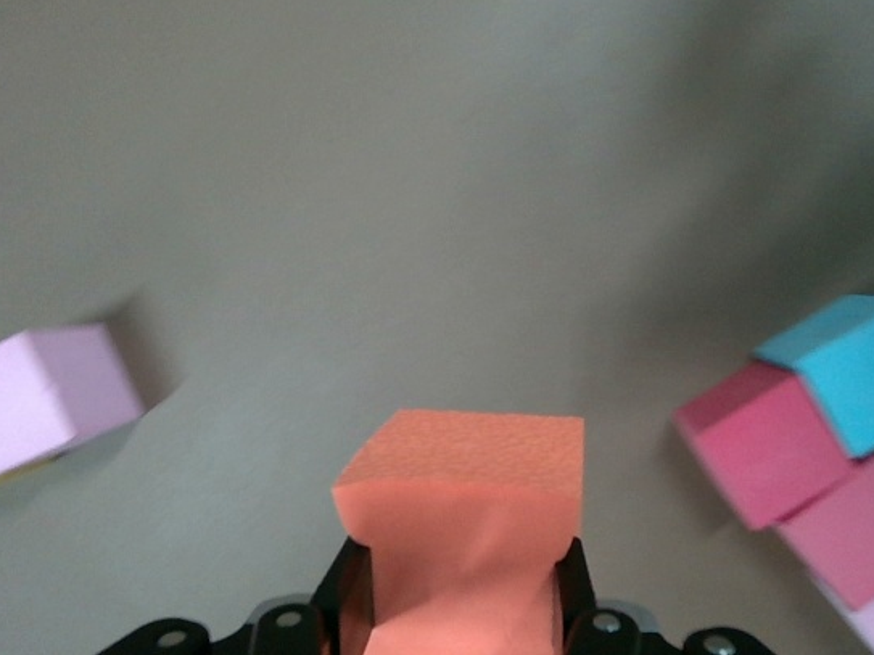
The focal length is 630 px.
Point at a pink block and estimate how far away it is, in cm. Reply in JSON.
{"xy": [757, 430], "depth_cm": 31.3}
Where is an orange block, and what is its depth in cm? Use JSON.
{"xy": [462, 502], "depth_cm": 14.1}
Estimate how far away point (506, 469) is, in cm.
14.9
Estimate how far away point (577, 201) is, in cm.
36.1
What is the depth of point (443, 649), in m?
0.148
